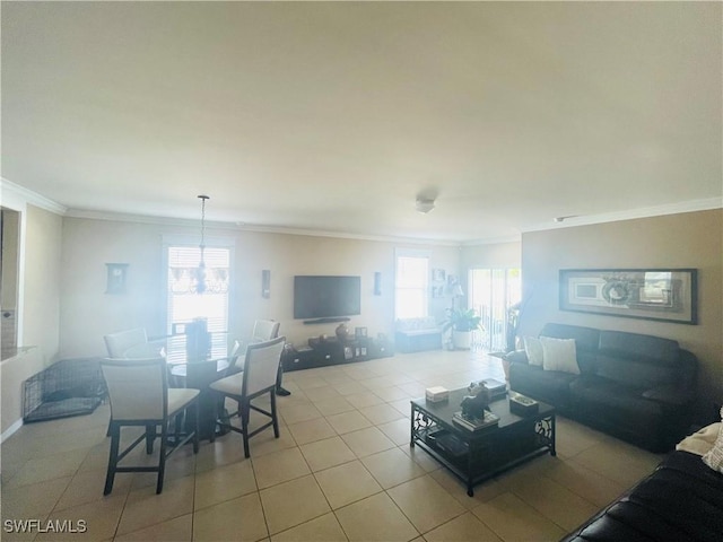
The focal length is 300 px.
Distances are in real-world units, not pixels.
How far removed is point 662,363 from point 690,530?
102 inches

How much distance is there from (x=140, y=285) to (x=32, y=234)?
1.40 m

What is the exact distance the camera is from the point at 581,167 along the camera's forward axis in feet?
7.98

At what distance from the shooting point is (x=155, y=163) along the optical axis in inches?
95.3

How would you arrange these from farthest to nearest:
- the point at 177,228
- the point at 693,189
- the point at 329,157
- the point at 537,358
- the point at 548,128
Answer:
the point at 177,228, the point at 537,358, the point at 693,189, the point at 329,157, the point at 548,128

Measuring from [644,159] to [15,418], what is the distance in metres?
6.29

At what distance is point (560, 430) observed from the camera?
3.29 metres

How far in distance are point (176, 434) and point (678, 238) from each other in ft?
19.8

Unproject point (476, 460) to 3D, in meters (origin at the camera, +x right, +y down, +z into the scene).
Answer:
(0.96, 1.59, 2.50)

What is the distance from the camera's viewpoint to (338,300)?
610 cm

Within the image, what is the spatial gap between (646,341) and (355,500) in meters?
3.79

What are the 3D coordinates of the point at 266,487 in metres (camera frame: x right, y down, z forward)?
(-0.77, 1.75, 2.40)

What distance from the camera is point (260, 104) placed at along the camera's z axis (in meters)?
1.57

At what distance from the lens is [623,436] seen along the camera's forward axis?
3.06 m

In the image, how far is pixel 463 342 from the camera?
7.02 m

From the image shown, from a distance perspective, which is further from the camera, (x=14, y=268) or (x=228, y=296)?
(x=228, y=296)

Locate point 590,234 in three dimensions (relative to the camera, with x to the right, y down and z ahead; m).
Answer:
(3.38, -0.54, 4.39)

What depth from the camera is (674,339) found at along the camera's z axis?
11.7 feet

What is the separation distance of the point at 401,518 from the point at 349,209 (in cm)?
326

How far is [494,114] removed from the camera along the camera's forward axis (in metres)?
1.64

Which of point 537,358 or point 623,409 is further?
point 537,358

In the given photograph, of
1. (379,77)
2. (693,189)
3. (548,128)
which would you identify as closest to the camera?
(379,77)
